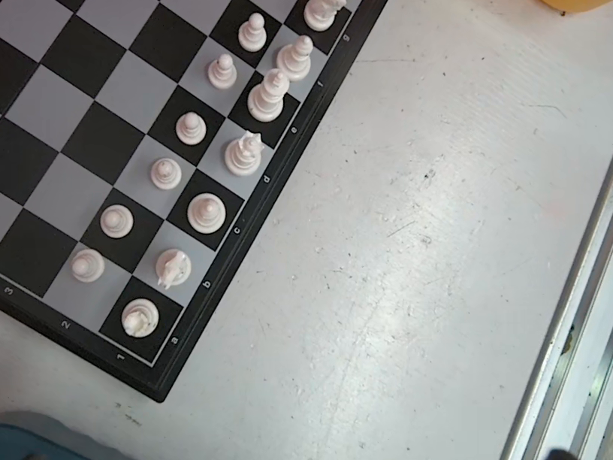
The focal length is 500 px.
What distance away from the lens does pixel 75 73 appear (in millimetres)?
261

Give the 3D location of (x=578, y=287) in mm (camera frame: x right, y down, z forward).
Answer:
(184, 35, 352)

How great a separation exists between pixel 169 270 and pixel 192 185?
0.05 meters

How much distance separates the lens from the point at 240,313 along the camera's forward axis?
294mm

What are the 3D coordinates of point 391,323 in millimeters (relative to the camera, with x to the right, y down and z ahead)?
(51, 53, 317)

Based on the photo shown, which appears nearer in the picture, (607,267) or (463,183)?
(463,183)

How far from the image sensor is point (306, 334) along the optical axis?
0.30 m

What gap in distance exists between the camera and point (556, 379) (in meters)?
0.34

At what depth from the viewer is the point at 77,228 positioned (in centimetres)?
25.9

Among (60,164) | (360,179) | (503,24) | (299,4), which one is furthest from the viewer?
(503,24)

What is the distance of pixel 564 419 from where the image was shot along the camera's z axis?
1.128 ft

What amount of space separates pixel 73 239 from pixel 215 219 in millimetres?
74

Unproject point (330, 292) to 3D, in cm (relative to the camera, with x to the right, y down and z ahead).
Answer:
(1.4, 3.4, 30.9)

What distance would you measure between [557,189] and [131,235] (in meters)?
0.28

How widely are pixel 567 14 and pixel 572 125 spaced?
75 millimetres

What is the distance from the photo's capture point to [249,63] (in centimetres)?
28.4

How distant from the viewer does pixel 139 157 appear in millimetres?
267

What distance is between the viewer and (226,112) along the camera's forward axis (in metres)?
0.28

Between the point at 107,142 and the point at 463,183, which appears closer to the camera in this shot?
the point at 107,142

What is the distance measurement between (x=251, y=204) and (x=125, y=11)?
121mm

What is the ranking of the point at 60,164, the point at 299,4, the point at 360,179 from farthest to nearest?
the point at 360,179 > the point at 299,4 > the point at 60,164

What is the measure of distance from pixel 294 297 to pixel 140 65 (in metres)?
0.15

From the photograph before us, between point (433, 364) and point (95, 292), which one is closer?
point (95, 292)
